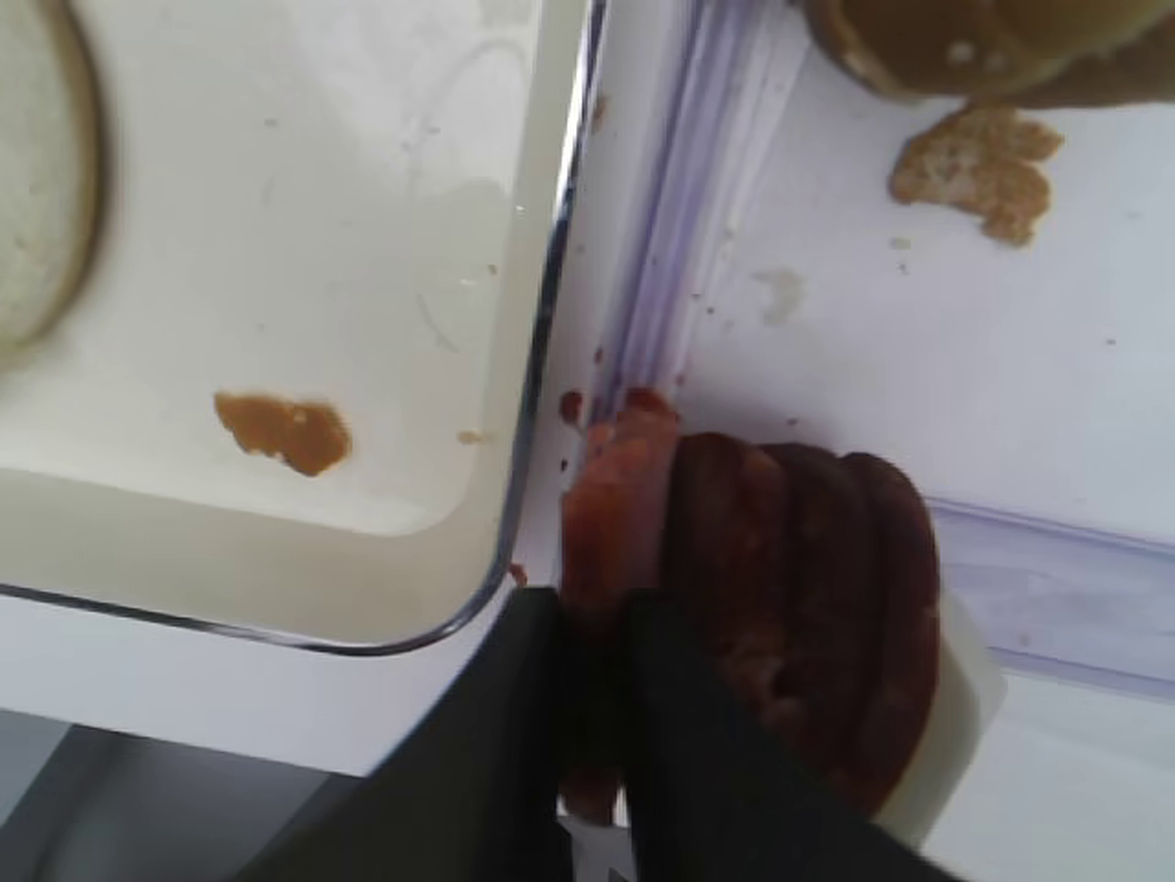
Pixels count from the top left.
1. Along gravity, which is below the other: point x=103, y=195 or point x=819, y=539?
point x=103, y=195
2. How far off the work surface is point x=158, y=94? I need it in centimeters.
0
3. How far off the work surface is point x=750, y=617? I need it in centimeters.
5
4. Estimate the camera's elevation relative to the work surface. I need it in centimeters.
15
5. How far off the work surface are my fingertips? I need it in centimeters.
6
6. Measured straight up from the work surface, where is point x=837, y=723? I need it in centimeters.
6
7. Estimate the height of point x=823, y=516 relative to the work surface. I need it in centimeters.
4
